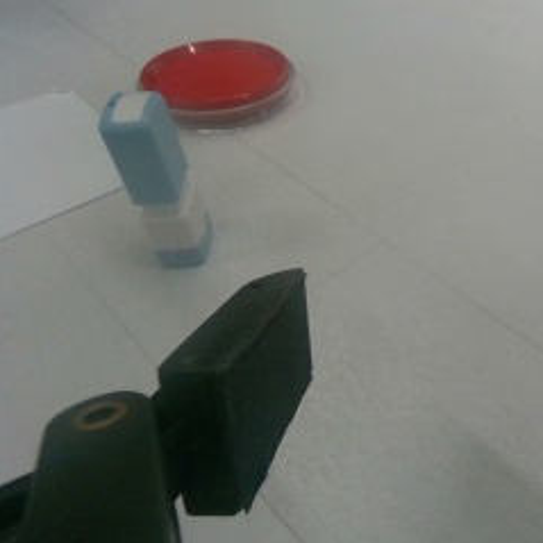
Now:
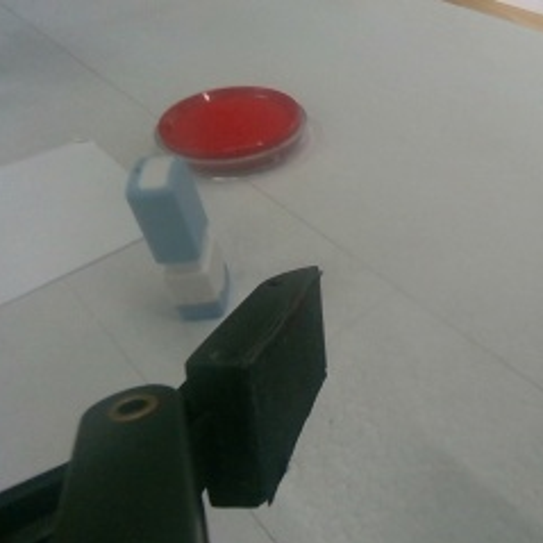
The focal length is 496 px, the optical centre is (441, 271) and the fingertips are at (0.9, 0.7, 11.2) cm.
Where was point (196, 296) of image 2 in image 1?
[176, 242]
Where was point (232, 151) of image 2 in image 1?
[217, 102]
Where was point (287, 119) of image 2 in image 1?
[274, 72]
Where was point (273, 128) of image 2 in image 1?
[260, 81]
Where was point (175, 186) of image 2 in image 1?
[152, 122]
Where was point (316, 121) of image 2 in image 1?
[306, 76]
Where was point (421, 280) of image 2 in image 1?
[408, 233]
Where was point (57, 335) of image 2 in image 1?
[33, 279]
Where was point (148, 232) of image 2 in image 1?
[124, 171]
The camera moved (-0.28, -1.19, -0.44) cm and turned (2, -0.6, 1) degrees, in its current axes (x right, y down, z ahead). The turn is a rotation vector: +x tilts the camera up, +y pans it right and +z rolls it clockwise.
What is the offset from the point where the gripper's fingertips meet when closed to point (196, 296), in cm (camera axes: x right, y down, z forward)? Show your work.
Same point in image 1: (176, 242)
Lens distortion: small
Corrected for the turn = (176, 242) rotated by (-2, 0.6, -1) degrees = (183, 264)
Parallax in y = 264 - 296 = -32 px
Pixels from centre = 264 - 271 = -7 px
Depth = (focal length * move down - pixels from centre * move ahead) / parallax = (496 * (-1.19) - (-7) * (-0.44)) / (-32) = (-590.24 - 3.08) / (-32) = -593.32 / (-32) = 18.5 cm
Right of the camera = (x - centre x) * depth / focal length = (196 - 441) * 18.5 / 496 = -9.1 cm
Down from the camera = (y - centre y) * depth / focal length = (296 - 271) * 18.5 / 496 = 0.9 cm
From the fingertips = (right, down, depth) - fingertips = (-9.1, 0.9, 18.5) - (0.9, 0.7, 11.2) = (-10.0, 0.2, 7.3) cm
Between the fingers? no
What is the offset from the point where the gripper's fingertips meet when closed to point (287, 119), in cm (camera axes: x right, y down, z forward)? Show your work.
Same point in image 1: (274, 72)
Lens distortion: small
Corrected for the turn = (274, 72) rotated by (-2, 0.6, -1) degrees = (279, 95)
Parallax in y = 95 - 119 = -24 px
Pixels from centre = 95 - 271 = -176 px
Depth = (focal length * move down - pixels from centre * move ahead) / parallax = (496 * (-1.19) - (-176) * (-0.44)) / (-24) = (-590.24 - 77.44) / (-24) = -667.68 / (-24) = 27.8 cm
Right of the camera = (x - centre x) * depth / focal length = (287 - 441) * 27.8 / 496 = -8.6 cm
Down from the camera = (y - centre y) * depth / focal length = (119 - 271) * 27.8 / 496 = -8.5 cm
From the fingertips = (right, down, depth) - fingertips = (-8.6, -8.5, 27.8) - (0.9, 0.7, 11.2) = (-9.5, -9.2, 16.6) cm
Between the fingers? no
